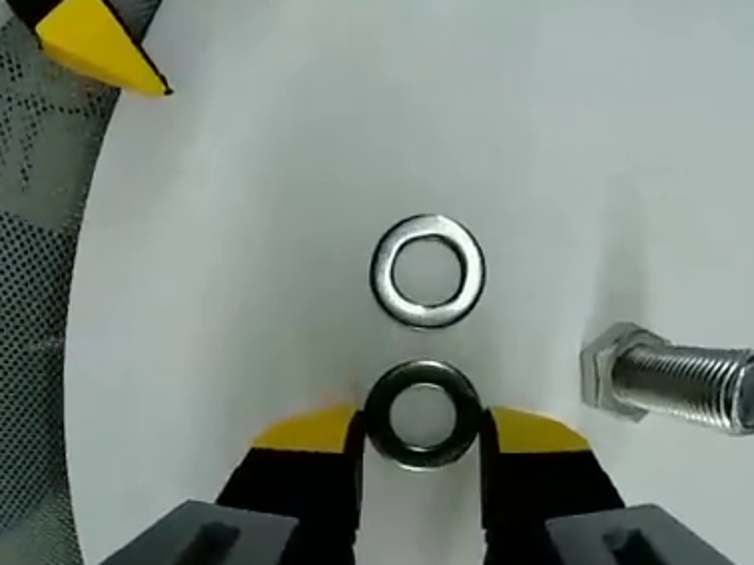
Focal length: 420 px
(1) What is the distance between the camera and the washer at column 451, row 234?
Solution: 135 millimetres
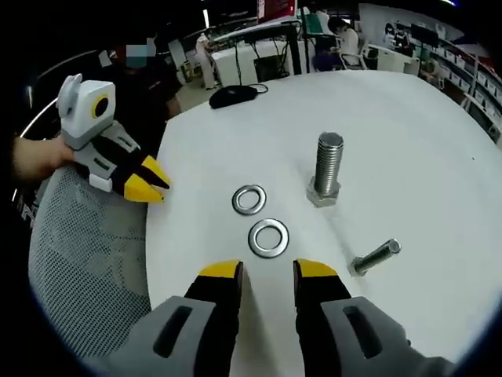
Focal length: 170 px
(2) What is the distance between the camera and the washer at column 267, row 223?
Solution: 149 millimetres
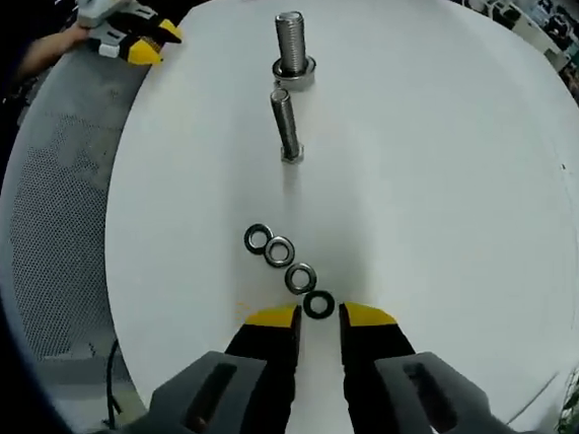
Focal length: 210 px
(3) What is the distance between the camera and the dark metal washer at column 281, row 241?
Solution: 139 millimetres
